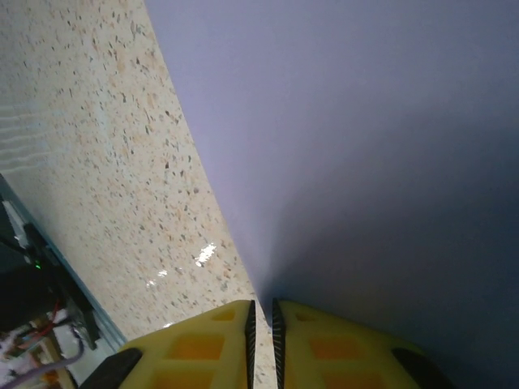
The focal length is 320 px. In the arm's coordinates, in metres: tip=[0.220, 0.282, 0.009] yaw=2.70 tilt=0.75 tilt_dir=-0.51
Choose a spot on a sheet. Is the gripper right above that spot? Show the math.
Sheet: at (365, 146)
Going straight down, the gripper lands at: (273, 309)
Offset right in the image: about 0.022 m
Offset up in the image: about 0.052 m
Image right, in the arm's axes = (cos(yaw), sin(yaw)) = (cos(2.70), sin(2.70)) = (-0.904, 0.427)
Image up, in the arm's axes = (-sin(yaw), cos(yaw)) = (-0.427, -0.904)
Move = offset right * image right + offset up * image up = 0.022 * (-0.904, 0.427) + 0.052 * (-0.427, -0.904) = (-0.042, -0.038) m
Goal = tip + move = (0.220, 0.282) + (-0.042, -0.038) = (0.178, 0.244) m
Distance to move = sqrt((-0.042)^2 + (-0.038)^2) = 0.057 m
Lined up (within 0.02 m)? 0.057 >= 0.02, so no
